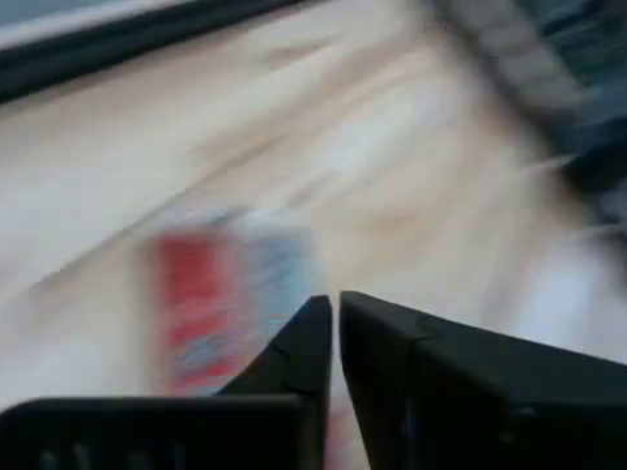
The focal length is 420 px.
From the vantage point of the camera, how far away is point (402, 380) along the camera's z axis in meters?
0.063

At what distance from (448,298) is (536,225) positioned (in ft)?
0.784

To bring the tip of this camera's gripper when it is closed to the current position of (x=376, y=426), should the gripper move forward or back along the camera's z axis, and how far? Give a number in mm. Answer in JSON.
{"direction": "back", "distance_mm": 41}

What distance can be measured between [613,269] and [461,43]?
40.8cm

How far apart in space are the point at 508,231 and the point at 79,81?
47.9 centimetres

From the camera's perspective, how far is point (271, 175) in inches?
13.78

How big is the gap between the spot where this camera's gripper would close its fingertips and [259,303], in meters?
0.187

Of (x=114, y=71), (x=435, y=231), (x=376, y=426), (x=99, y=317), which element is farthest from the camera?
(x=435, y=231)

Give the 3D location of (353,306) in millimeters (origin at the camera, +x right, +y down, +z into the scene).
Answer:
(9, 16, 97)

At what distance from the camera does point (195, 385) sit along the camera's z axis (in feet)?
0.788

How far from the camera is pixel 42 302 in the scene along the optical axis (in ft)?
0.700

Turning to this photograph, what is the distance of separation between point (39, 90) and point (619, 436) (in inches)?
12.61

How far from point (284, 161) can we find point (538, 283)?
0.352m

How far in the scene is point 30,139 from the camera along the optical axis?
247 mm

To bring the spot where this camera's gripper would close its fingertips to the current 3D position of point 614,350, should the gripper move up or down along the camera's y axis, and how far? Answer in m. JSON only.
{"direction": "down", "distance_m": 0.128}

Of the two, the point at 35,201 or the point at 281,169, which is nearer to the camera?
the point at 35,201

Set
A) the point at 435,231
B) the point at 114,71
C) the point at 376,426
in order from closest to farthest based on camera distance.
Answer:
the point at 376,426 < the point at 114,71 < the point at 435,231

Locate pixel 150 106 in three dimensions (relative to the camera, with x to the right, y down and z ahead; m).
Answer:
(-0.121, -0.095, 0.308)

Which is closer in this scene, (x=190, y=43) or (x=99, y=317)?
(x=99, y=317)

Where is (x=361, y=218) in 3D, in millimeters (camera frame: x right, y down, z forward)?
(43, -15, 390)

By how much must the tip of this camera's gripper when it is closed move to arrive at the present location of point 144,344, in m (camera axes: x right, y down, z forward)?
(-0.101, 0.042, 0.125)

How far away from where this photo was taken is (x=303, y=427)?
1.44 inches

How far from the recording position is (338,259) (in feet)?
1.157

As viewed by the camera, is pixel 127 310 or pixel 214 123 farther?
pixel 214 123

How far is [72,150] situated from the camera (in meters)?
0.259

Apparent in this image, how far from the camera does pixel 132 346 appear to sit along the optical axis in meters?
0.230

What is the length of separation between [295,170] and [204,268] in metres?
0.133
